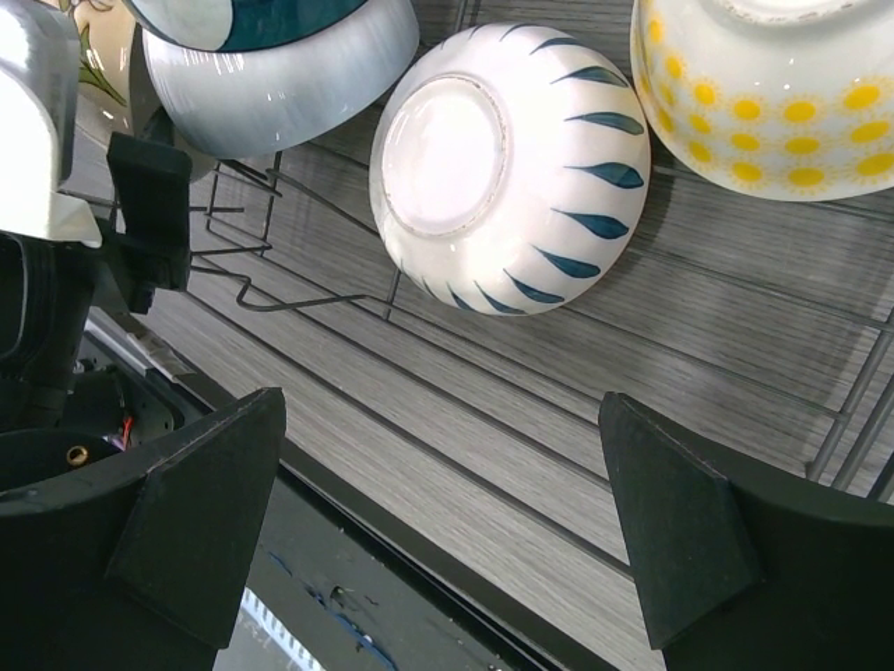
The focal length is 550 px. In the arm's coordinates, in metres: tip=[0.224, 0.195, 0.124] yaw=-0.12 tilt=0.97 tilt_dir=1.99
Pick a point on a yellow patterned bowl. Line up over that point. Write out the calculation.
Yellow patterned bowl: at (768, 94)
Spot straight below the gripper: (597, 359)
Gap right in the picture ≈ 0.070 m
Gap up in the picture ≈ 0.079 m
Picture right, in the arm's axes = (cos(yaw), sin(yaw)) = (cos(-0.12), sin(-0.12)) = (0.993, -0.120)
Picture up, in the arm's axes = (-sin(yaw), cos(yaw)) = (0.120, 0.993)
Move = gap right × picture right + gap up × picture up = 0.070 × (0.993, -0.120) + 0.079 × (0.120, 0.993) = (0.079, 0.070) m
New position = tip + move = (0.224, 0.195) + (0.079, 0.070) = (0.303, 0.265) m
Length of the move = √(0.079² + 0.070²) = 0.106 m
Lined up before moving (within 0.02 m)? 0.106 ≥ 0.02, so no
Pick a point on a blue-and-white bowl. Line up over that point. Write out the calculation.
Blue-and-white bowl: at (510, 161)
Spot straight below the gripper: (597, 359)
Gap right in the picture ≈ -0.001 m
Gap up in the picture ≈ 0.070 m
Picture right, in the arm's axes = (cos(yaw), sin(yaw)) = (cos(-0.12), sin(-0.12)) = (0.993, -0.120)
Picture up, in the arm's axes = (-sin(yaw), cos(yaw)) = (0.120, 0.993)
Move = gap right × picture right + gap up × picture up = -0.001 × (0.993, -0.120) + 0.070 × (0.120, 0.993) = (0.007, 0.070) m
New position = tip + move = (0.224, 0.195) + (0.007, 0.070) = (0.231, 0.265) m
Length of the move = √(0.007² + 0.070²) = 0.070 m
Lined up before moving (within 0.02 m)? 0.070 ≥ 0.02, so no
